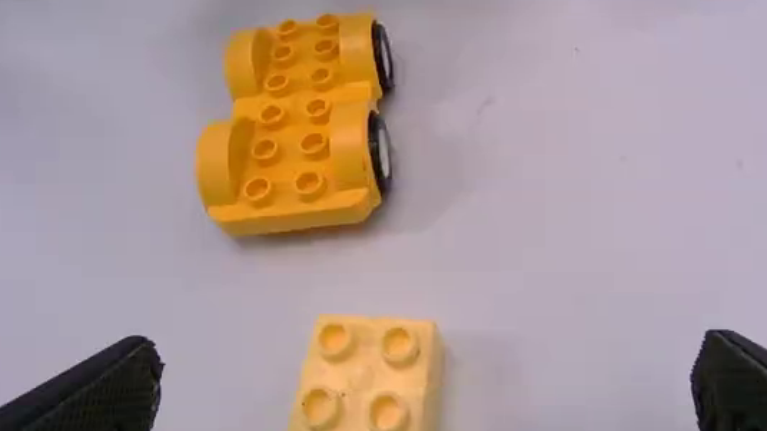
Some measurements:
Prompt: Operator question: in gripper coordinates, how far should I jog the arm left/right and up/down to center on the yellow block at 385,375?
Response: left by 0.4 inches, down by 1.4 inches

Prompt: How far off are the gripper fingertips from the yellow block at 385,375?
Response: 1.9 inches

